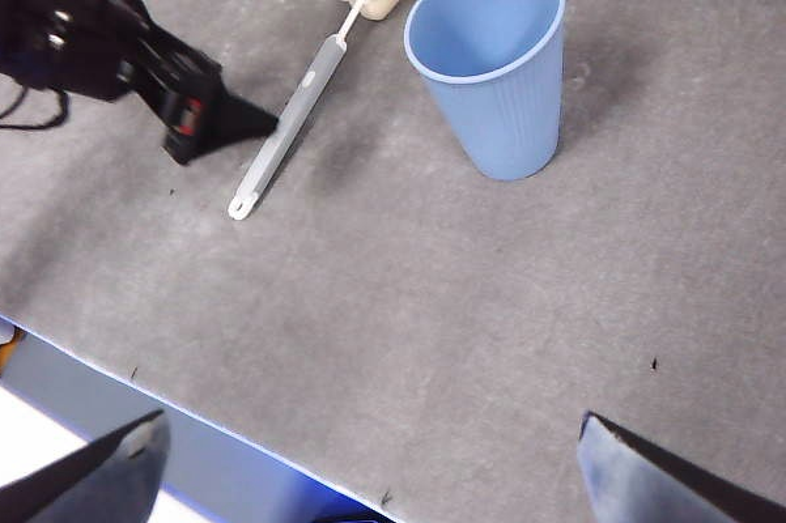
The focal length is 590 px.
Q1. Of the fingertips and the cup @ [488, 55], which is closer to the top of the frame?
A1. the cup @ [488, 55]

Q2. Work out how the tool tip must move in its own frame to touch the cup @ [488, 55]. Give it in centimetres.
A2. 6.7 cm right; 8.8 cm up; 27.4 cm forward

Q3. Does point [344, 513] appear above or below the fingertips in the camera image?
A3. below

